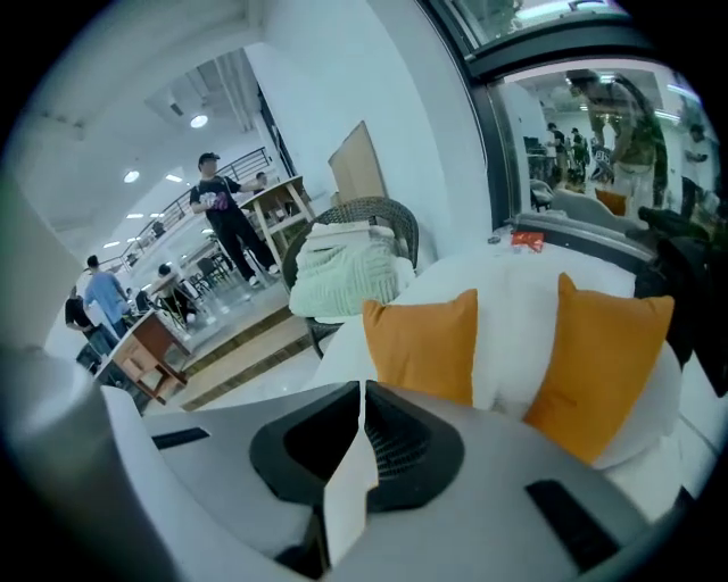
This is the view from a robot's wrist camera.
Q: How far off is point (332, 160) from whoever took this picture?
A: 986 mm
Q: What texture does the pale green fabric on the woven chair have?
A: Ribbed, with raised lines
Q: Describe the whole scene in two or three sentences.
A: A gripper is in the foreground, facing a white sofa with cushions on it next to a dark-framed window. To the left, a dark woven chair holds folded pale fabric, and wooden steps are near it. Further back, several people stand or sit among tables and chairs in a large room with ceiling lights.
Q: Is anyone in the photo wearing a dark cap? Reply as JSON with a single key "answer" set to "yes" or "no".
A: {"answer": "yes"}
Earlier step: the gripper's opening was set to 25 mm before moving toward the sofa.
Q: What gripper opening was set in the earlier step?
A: 25 mm
